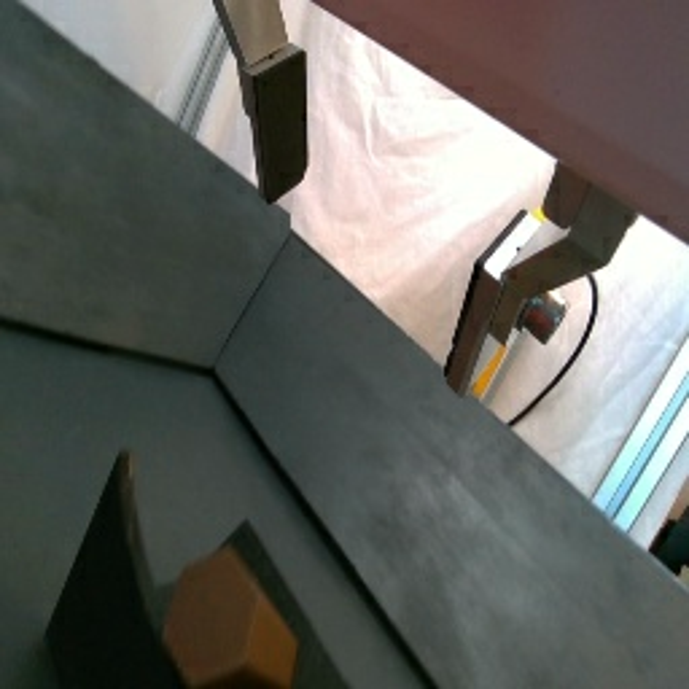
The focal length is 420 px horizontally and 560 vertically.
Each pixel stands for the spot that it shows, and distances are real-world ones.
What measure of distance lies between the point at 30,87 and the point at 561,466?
596mm

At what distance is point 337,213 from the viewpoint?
0.686 metres

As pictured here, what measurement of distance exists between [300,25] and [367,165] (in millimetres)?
299

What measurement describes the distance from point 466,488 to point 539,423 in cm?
16.9

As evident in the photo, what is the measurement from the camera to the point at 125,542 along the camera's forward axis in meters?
0.163

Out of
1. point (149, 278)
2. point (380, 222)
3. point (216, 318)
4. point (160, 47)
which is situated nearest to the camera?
point (149, 278)

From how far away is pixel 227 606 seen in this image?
0.139 m

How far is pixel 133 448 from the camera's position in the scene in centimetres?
31.1

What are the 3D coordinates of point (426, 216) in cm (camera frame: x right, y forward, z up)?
(13.1, 61.1, 14.3)

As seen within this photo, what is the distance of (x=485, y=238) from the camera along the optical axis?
0.560 metres

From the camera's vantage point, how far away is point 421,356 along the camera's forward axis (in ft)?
1.597

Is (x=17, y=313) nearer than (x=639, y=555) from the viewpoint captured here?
Yes

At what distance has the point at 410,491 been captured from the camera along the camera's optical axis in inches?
15.46

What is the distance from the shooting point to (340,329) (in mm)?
509

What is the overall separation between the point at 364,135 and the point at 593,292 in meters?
0.394

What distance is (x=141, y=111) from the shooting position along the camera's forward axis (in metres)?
0.432

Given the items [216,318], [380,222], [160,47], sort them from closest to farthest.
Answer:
[216,318] → [380,222] → [160,47]

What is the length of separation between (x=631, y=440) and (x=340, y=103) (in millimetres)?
568

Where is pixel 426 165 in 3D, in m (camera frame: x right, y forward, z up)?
(0.135, 0.627, 0.204)

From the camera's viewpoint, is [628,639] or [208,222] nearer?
[628,639]

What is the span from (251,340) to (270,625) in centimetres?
36.1

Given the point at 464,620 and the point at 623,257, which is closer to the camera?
the point at 464,620

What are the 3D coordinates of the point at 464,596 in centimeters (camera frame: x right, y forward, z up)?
(10.4, 34.1, -15.2)
